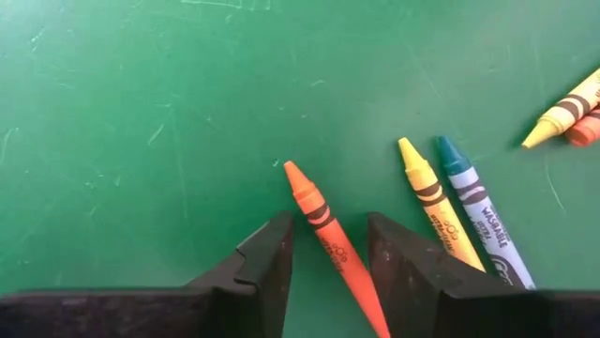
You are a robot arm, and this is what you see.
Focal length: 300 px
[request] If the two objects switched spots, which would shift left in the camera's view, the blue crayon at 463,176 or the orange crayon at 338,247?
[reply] the blue crayon
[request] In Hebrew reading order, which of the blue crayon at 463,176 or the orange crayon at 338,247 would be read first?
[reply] the blue crayon
